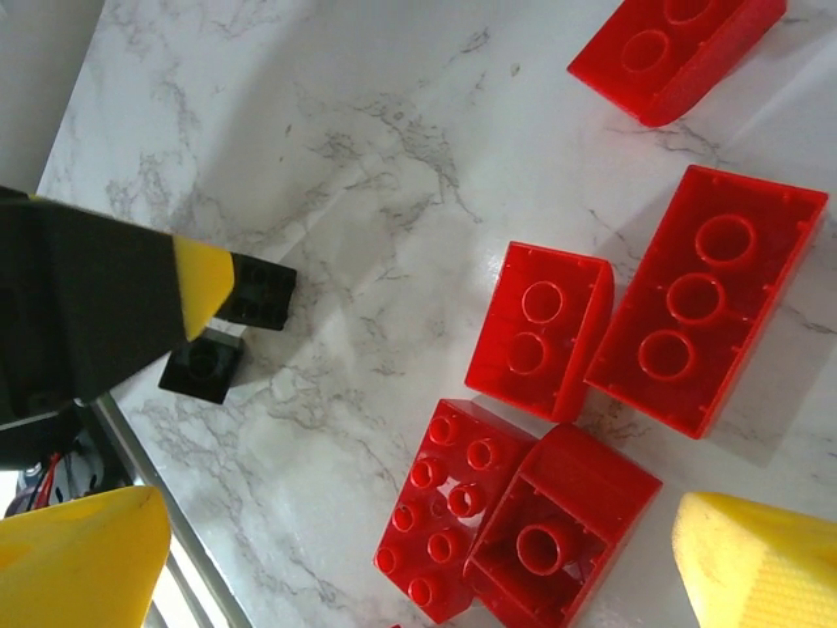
* **tool tip to the long red lego at x=468, y=457:** 6 centimeters.
